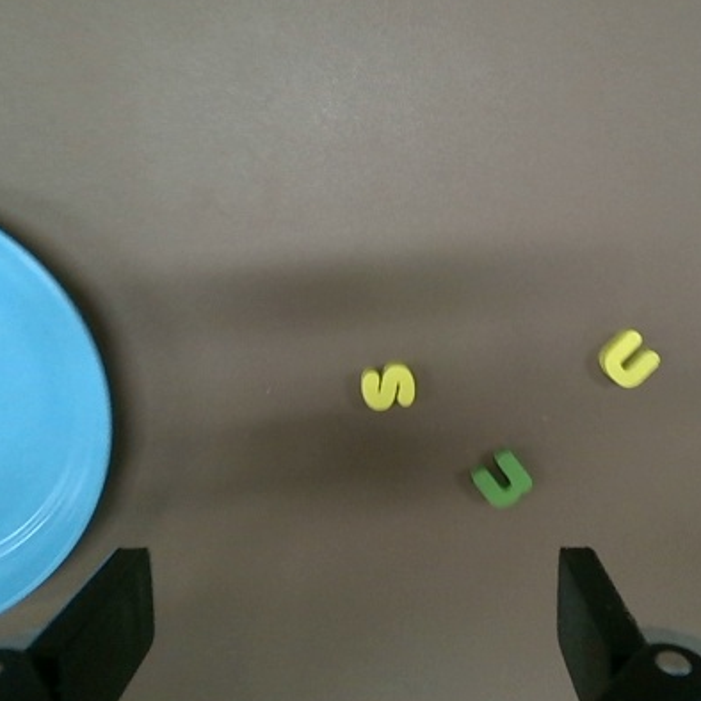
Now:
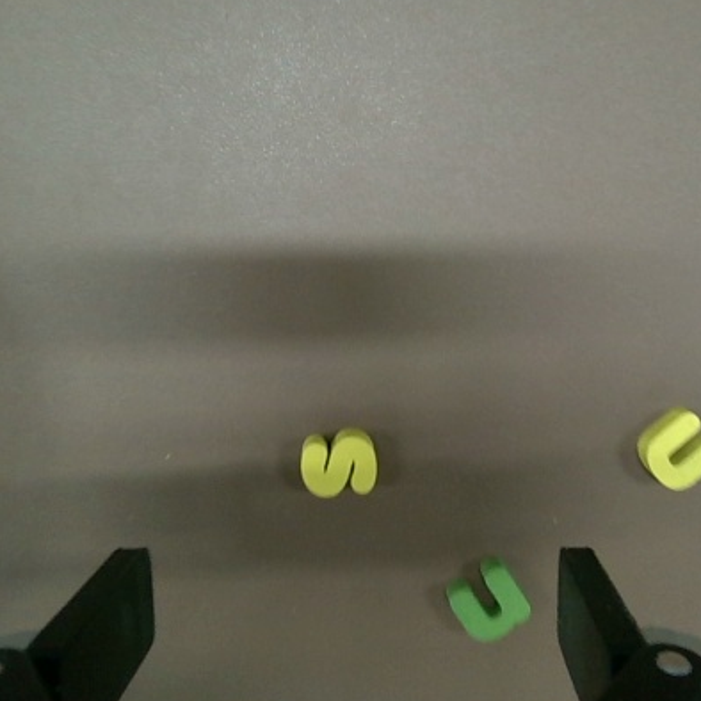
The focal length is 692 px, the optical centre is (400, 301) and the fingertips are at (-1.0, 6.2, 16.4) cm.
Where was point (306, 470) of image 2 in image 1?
[366, 392]
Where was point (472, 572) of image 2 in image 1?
[488, 459]
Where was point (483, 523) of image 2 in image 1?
[493, 423]
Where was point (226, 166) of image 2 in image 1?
[295, 184]
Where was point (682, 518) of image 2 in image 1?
[633, 407]
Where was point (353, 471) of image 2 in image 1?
[398, 390]
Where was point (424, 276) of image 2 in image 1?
[437, 252]
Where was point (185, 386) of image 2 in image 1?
[277, 341]
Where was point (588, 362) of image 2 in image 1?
[557, 301]
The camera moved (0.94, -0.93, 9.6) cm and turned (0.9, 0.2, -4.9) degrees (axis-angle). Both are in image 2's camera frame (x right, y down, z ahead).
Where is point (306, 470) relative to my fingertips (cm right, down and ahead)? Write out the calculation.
Match in image 1: (366, 392)
Lens distortion: small
Corrected for the turn = (366, 392) rotated by (-0.9, -0.2, 4.9) degrees = (355, 400)
Shift in y = 400 − 470 = -70 px
Pixels from centre = 400 − 301 = 99 px
Depth = (focal length × move down − pixels from centre × move ahead) / shift = (692 × (-0.93) − 99 × 9.6) / (-70) = (-643.56 − 950.4) / (-70) = -1593.96 / (-70) = 22.8 cm
Right of the camera = (x − centre x) × depth / focal length = (306 − 400) × 22.8 / 692 = -3.1 cm
Down from the camera = (y − centre y) × depth / focal length = (470 − 301) × 22.8 / 692 = 5.6 cm
From the fingertips = (right, down, depth) − fingertips = (-3.1, 5.6, 22.8) − (-1.0, 6.2, 16.4) = (-2.1, -0.6, 6.4) cm
Is that point where the fingertips would close? no
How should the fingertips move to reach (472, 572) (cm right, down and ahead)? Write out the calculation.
Match in image 1: (488, 459)
Lens distortion: small
Corrected for the turn = (488, 459) rotated by (-0.9, -0.2, 4.9) degrees = (472, 477)
Shift in y = 477 − 572 = -95 px
Pixels from centre = 477 − 301 = 176 px
Depth = (focal length × move down − pixels from centre × move ahead) / shift = (692 × (-0.93) − 176 × 9.6) / (-95) = (-643.56 − 1689.6) / (-95) = -2333.16 / (-95) = 24.6 cm
Right of the camera = (x − centre x) × depth / focal length = (472 − 400) × 24.6 / 692 = 2.6 cm
Down from the camera = (y − centre y) × depth / focal length = (572 − 301) × 24.6 / 692 = 9.6 cm
From the fingertips = (right, down, depth) − fingertips = (2.6, 9.6, 24.6) − (-1.0, 6.2, 16.4) = (3.6, 3.4, 8.2) cm
Is that point where the fingertips would close? no
